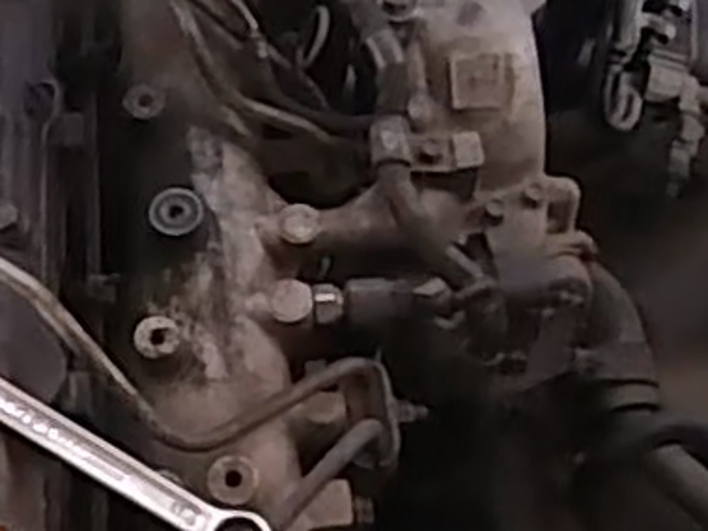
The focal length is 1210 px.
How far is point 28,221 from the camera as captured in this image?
0.485 m

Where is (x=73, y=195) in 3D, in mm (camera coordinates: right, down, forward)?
(-127, -32, 546)

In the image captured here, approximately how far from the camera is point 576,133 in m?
0.795

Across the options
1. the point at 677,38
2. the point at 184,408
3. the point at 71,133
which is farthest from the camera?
the point at 677,38

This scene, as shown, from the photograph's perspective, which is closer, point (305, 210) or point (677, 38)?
point (305, 210)

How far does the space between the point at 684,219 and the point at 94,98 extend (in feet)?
1.327

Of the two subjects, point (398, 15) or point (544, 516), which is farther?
point (544, 516)

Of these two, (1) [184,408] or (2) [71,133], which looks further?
(2) [71,133]

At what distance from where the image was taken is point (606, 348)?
2.324 ft

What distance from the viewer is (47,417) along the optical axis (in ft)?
1.465

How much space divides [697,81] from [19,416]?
0.481 meters

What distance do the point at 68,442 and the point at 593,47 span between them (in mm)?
440

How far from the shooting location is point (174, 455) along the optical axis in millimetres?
466

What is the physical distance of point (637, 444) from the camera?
2.115ft

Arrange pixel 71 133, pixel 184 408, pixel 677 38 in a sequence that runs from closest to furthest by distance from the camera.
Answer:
pixel 184 408 < pixel 71 133 < pixel 677 38

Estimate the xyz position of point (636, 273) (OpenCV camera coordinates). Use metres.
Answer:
(0.185, 0.005, 0.792)

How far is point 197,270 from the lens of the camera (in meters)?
0.524

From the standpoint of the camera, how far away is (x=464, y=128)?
571mm

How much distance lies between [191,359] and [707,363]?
1.235 feet

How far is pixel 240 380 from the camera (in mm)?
504

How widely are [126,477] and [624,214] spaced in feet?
1.553

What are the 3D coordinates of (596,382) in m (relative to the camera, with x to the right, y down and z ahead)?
(0.144, 0.069, 0.721)

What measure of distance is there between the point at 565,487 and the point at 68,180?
13.66 inches
